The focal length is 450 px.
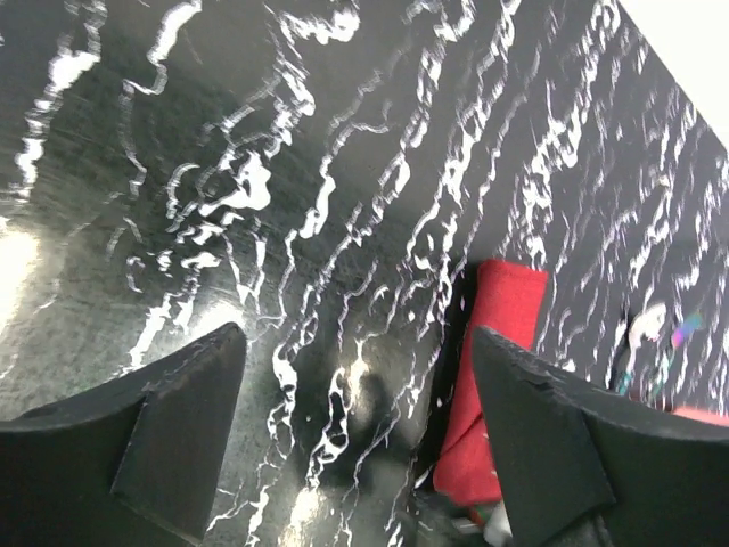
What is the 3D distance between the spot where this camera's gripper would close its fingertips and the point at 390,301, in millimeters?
235

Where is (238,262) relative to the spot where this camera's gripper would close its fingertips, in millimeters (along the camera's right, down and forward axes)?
(-89, -30, 168)

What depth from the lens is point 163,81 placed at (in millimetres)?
287

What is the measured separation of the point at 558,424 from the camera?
0.082m

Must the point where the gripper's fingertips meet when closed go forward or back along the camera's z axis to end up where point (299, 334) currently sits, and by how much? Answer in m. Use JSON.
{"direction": "forward", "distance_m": 0.194}

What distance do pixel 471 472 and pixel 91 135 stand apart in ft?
1.299

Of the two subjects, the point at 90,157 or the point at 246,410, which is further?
the point at 246,410

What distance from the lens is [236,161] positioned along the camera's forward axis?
0.312 meters

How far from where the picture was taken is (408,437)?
1.312ft

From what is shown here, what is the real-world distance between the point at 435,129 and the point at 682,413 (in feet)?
1.807

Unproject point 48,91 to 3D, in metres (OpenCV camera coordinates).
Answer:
(-0.186, -0.109, 0.257)

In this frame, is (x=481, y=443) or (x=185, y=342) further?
(x=481, y=443)

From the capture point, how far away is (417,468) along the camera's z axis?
407 millimetres

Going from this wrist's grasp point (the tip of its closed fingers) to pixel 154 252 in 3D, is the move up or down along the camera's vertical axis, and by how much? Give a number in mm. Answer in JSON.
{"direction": "up", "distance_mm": 36}

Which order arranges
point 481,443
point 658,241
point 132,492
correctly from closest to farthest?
point 132,492 → point 481,443 → point 658,241

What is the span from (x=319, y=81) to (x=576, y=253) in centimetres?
34.4

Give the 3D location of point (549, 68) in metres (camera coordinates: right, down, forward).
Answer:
(0.194, -0.221, 0.466)

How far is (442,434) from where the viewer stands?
42.0 centimetres

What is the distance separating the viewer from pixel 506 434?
0.112 meters

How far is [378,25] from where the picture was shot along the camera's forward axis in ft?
1.188

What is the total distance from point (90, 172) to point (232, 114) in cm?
9.9

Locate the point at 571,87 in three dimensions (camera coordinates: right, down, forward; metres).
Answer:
(0.225, -0.209, 0.484)

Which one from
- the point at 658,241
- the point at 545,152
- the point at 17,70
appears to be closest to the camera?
the point at 17,70

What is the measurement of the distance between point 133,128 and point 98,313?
119mm

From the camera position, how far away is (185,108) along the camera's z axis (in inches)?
11.56

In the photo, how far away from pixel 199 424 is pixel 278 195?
242 millimetres

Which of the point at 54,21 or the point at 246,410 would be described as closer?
the point at 54,21
